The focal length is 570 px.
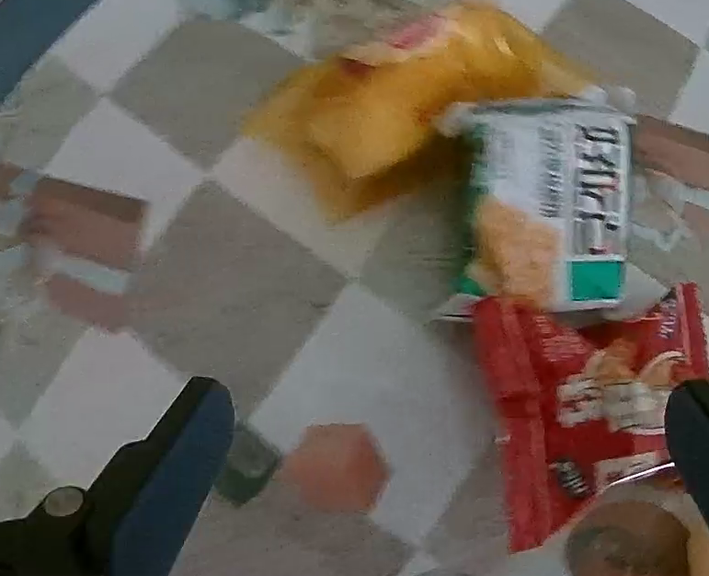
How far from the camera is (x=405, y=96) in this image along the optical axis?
0.532 ft

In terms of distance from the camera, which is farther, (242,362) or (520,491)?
(242,362)

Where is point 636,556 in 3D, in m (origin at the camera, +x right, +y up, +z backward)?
(0.090, -0.093, -0.158)

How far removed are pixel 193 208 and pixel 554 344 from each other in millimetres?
131

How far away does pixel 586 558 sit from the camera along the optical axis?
0.16m

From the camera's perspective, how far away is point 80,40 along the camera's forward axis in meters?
0.22

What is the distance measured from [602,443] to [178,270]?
0.14 m

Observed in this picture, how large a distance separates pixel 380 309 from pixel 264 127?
0.08 m

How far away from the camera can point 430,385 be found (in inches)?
7.00

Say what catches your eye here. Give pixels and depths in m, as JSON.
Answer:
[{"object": "table", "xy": [357, 315], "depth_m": 0.185}]

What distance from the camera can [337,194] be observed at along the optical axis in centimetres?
19.6

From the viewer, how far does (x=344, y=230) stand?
0.19 metres

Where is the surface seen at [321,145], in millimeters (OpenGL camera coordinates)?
(-11, 43, -168)

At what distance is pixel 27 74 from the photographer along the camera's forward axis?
21.9 centimetres

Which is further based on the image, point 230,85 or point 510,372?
point 230,85

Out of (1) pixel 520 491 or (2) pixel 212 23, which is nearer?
(1) pixel 520 491

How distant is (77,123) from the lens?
21.0cm
